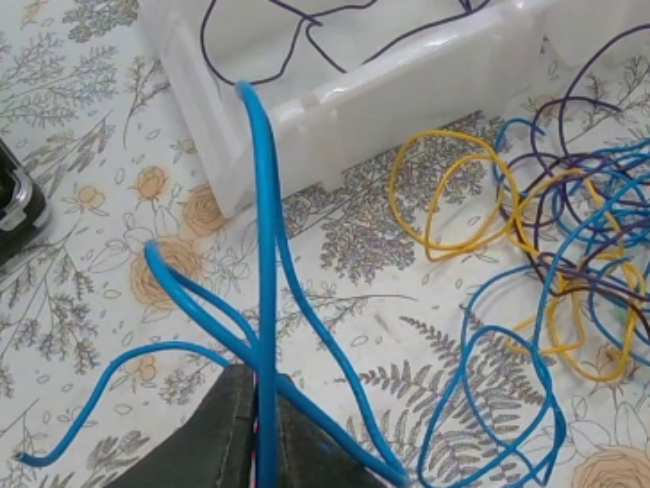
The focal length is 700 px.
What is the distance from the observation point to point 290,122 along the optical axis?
29.8 centimetres

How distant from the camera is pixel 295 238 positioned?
36.2cm

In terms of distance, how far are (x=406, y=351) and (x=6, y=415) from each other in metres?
0.207

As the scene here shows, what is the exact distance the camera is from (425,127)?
0.364 metres

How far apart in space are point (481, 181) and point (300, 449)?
11.10 inches

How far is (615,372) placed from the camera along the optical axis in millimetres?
313

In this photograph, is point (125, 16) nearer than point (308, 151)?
No

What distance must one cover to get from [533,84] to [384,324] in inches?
5.86

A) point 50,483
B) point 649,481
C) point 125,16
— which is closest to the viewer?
point 649,481

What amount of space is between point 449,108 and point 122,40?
21.0 cm

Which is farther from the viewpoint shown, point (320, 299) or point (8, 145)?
point (8, 145)

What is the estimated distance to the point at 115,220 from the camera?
38.2 centimetres

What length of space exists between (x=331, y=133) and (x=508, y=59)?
8.9 centimetres

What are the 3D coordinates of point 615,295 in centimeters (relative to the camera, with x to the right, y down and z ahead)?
(12.8, 2.3, 31.9)

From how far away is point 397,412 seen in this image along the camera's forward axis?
319mm

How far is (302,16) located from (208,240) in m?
0.134

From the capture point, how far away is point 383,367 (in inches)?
12.93

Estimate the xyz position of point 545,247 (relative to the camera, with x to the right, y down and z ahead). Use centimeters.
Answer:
(10.4, 0.2, 34.1)

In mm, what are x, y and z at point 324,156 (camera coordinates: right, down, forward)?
(-1, -40, 333)

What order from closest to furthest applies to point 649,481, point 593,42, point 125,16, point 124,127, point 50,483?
point 649,481 → point 50,483 → point 593,42 → point 124,127 → point 125,16

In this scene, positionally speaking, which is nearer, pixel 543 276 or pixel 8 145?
pixel 543 276

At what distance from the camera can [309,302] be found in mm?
346

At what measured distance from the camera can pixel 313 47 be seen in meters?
0.399
